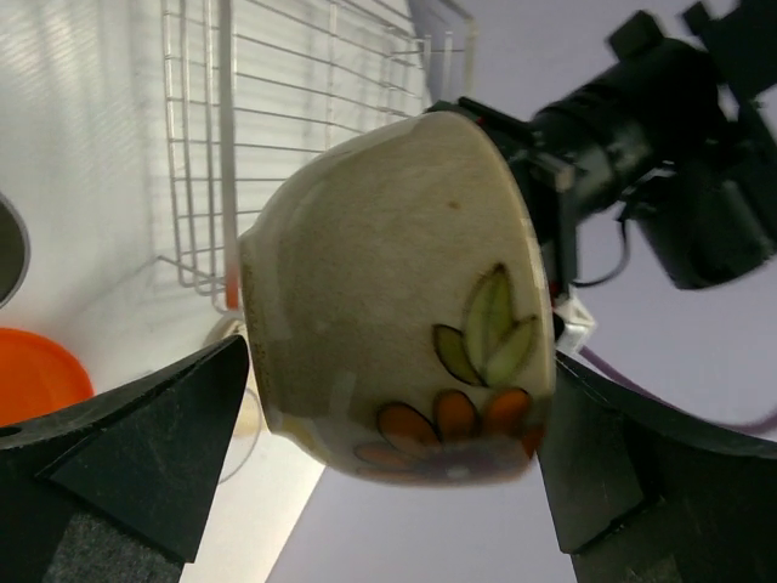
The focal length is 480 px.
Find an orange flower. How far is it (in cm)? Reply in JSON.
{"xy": [457, 448], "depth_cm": 11.1}
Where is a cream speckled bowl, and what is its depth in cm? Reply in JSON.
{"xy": [397, 303], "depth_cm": 10.6}
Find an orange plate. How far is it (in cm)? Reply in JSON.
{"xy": [44, 379], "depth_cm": 32.9}
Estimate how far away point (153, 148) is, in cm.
37.8
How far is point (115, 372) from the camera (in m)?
0.383
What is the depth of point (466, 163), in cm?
11.2
